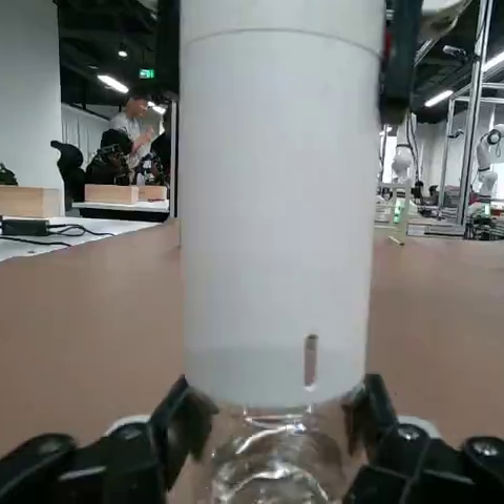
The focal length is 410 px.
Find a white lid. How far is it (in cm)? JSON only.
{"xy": [278, 211], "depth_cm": 10.6}
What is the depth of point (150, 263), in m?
0.65
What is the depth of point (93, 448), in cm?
10.1
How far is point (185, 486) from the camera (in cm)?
17.7
